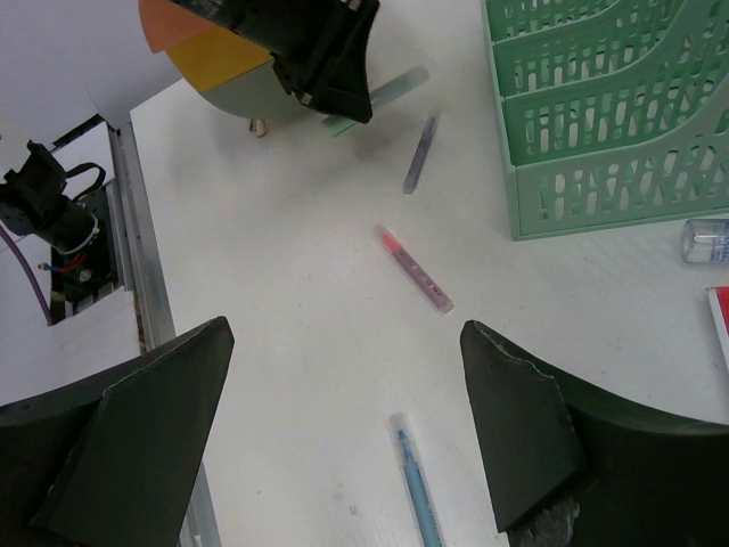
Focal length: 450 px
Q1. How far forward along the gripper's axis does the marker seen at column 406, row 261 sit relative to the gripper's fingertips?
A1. 19.4 centimeters

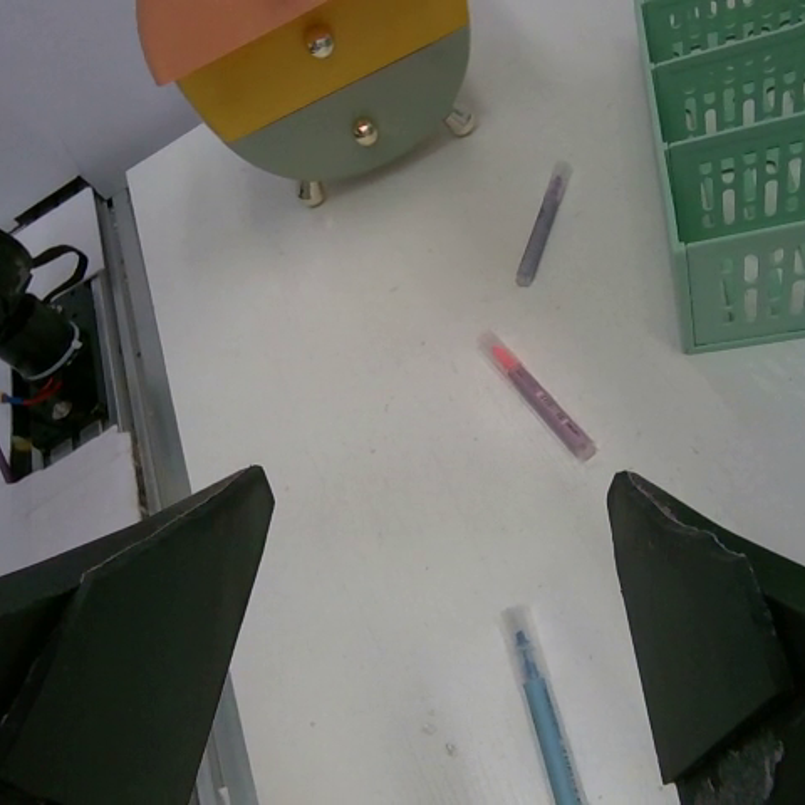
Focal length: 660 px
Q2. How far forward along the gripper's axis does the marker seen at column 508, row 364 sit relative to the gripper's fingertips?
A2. 21.4 centimeters

